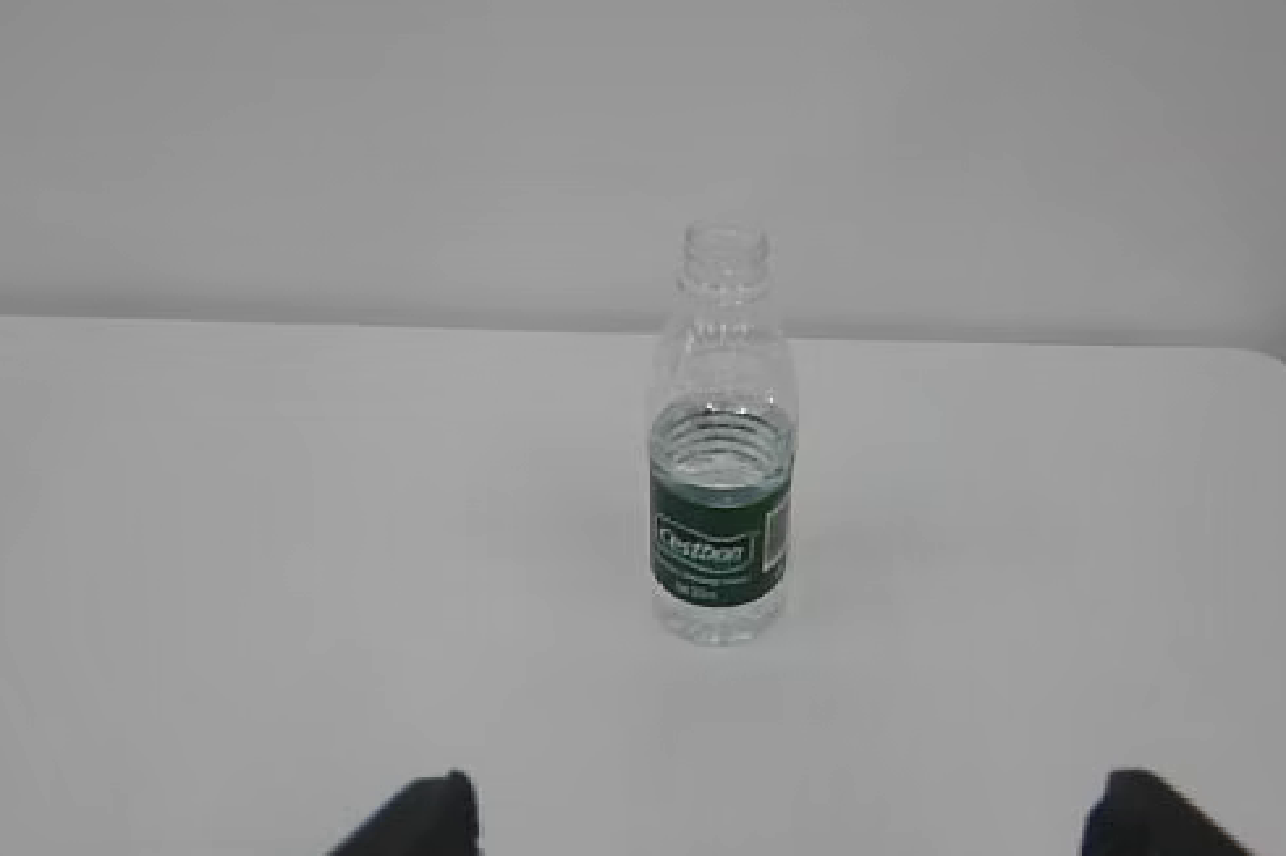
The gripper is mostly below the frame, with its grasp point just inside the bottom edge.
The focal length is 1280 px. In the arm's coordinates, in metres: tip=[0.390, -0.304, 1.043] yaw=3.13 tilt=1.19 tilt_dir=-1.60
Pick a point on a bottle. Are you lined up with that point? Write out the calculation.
Bottle: at (721, 438)
Where the gripper would land, going straight down: below the image
Error right in the image ~ -0.002 m
Error up in the image ~ 0.299 m
Image right, in the arm's axes = (cos(yaw), sin(yaw)) = (cos(3.13), sin(3.13)) = (-1.000, 0.012)
Image up, in the arm's axes = (-sin(yaw), cos(yaw)) = (-0.012, -1.000)
Move = error right * image right + error up * image up = -0.002 * (-1.000, 0.012) + 0.299 * (-0.012, -1.000) = (-0.002, -0.299) m
Target = tip + move = (0.390, -0.304) + (-0.002, -0.299) = (0.388, -0.603) m
Length of the move = sqrt((-0.002)**2 + (-0.299)**2) = 0.299 m
Lined up (within 0.02 m)? 0.299 >= 0.02, so no
